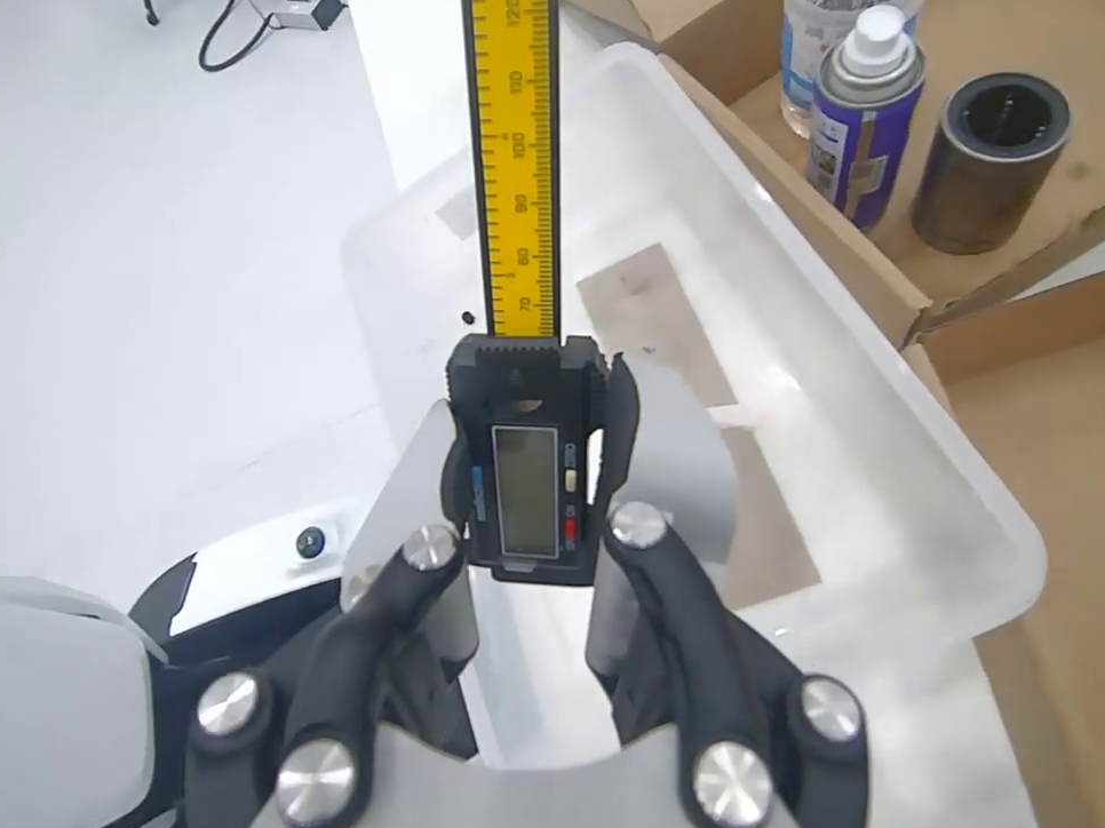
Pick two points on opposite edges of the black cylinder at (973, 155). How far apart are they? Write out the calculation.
Actual size ≈ 4.8 cm
Opposite edges: (935, 136), (1038, 188)
Size in the image = sqrt((1038 - 935)^2 + (188 - 136)^2) = 115 px
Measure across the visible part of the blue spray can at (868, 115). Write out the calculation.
Actual size ≈ 4.1 cm
Opposite edges: (814, 100), (908, 127)
Size in the image = sqrt((908 - 814)^2 + (127 - 100)^2) = 98 px
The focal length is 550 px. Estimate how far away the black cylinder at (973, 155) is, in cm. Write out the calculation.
Depth = focal length * actual size / size in the image = 550 * 4.8 / 115 = 23.0 cm
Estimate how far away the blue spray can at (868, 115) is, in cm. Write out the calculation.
Depth = focal length * actual size / size in the image = 550 * 4.1 / 98 = 23.0 cm
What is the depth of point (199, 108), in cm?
211.3
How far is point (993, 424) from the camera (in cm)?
24.6
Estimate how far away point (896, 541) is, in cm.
24.4
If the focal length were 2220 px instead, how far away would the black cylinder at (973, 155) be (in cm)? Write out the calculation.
Depth = focal length * actual size / size in the image = 2220 * 4.8 / 115 = 92.7 cm
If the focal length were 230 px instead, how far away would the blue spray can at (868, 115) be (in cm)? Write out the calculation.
Depth = focal length * actual size / size in the image = 230 * 4.1 / 98 = 9.6 cm
